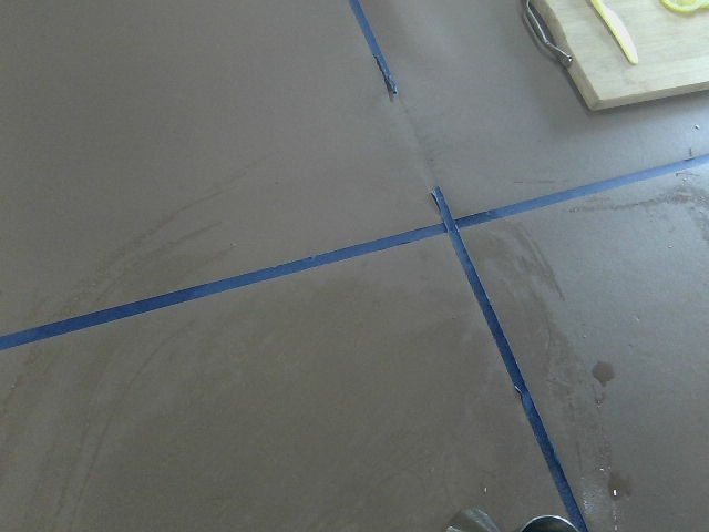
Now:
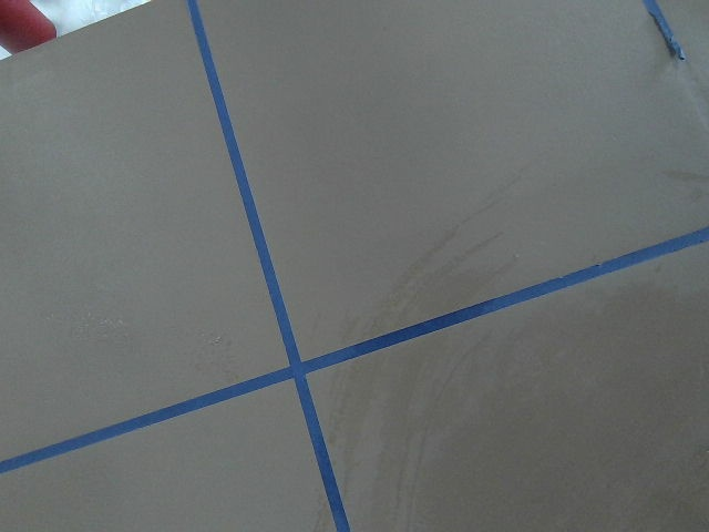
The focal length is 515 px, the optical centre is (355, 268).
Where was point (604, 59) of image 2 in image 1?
[332, 84]
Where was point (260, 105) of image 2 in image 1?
out of view
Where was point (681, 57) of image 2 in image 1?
[395, 91]
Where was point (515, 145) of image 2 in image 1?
[244, 145]
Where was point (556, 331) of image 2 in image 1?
[264, 318]
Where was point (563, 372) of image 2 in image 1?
[267, 359]
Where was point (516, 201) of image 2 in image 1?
[239, 194]
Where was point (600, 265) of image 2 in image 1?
[313, 258]
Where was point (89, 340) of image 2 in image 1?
out of view
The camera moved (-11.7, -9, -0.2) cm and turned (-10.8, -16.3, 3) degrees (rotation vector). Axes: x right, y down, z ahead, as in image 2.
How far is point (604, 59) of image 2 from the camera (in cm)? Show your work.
Same point in image 1: (332, 84)
Lens distortion: small
Corrected for the turn = (332, 84) rotated by (10.8, 16.3, -3) degrees = (472, -45)
Parallax in x = 472 − 604 = -132 px
Pixels from centre = 472 − 355 = 117 px
Depth = (focal length × move right − pixels from centre × move ahead) ÷ parallax = (515 × (-11.7) − 117 × (-0.2)) ÷ (-132) = (-6025.5 − (-23.4)) ÷ (-132) = -6002.1 ÷ (-132) = 45.5 cm
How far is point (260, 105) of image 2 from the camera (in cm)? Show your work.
Same point in image 1: out of view, so can't triangulate
Estimated depth ≈ 48.7 cm
